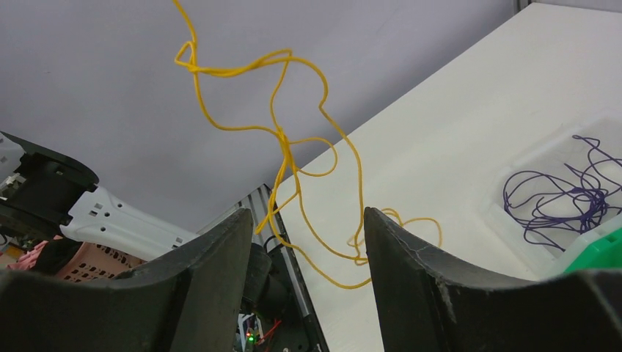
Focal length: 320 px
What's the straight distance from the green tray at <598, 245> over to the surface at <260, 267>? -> About 37.0 cm
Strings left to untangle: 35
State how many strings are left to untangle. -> 35 strings
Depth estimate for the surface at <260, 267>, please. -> About 43.8 cm
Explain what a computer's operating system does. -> It manages the computer's hardware and lets other programs run on it.
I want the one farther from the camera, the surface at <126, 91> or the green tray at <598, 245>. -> The surface at <126, 91>
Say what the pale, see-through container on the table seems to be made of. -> Translucent plastic
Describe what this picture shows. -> A dark two-fingered gripper holds a tangled yellow string above a white table, with a container of dark purple string on the right and part of another robot arm on the left.
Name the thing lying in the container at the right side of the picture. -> A tangle of dark purple string
